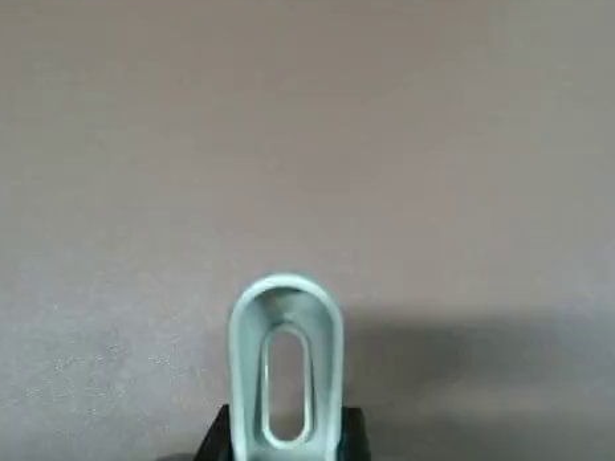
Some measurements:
Is it more than 10 centimeters from the camera to the point at column 468, row 186?
A) No
B) Yes
Answer:
B
How far is the point at column 614, row 368 from the point at column 105, row 82?
A) 51.3 centimeters
B) 28.2 centimeters
Answer:
B
How much is the distance from the point at column 503, row 105 to the point at column 468, row 186?
A) 4.9 centimeters
B) 8.5 centimeters
Answer:
A
What's the camera's distance to the point at column 301, row 174?
A) 13.7 centimeters
B) 25.3 centimeters
Answer:
B
Give the depth of the point at column 139, row 93 relative to the camera.
A) 12.0 centimeters
B) 5.5 centimeters
C) 26.1 centimeters
Answer:
C
At what distance from the camera does the point at column 105, row 82 appear?
A) 26.2 centimeters
B) 46.8 centimeters
Answer:
A
Which one is deeper in the image, the point at column 355, row 378 or the point at column 503, row 105?
A) the point at column 503, row 105
B) the point at column 355, row 378
Answer:
A
distance camera the point at column 614, row 368
A) 23.2 centimeters
B) 12.2 centimeters
C) 83.5 centimeters
D) 44.0 centimeters
Answer:
A
